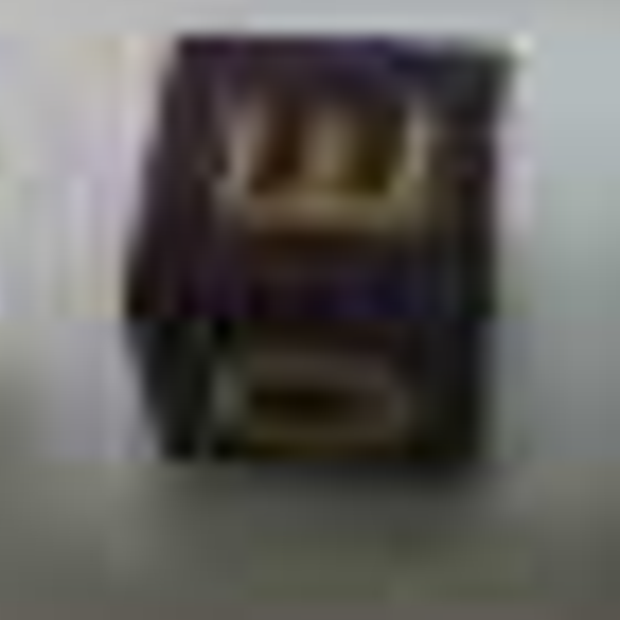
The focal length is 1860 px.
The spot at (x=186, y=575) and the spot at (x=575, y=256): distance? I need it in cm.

5.9

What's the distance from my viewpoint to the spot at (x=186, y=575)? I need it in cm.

20.1

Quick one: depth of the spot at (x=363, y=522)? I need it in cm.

20.3

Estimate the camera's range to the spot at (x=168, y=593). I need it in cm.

20.0

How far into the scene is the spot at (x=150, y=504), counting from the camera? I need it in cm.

20.5

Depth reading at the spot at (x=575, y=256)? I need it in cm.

21.9

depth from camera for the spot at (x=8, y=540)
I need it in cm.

20.4

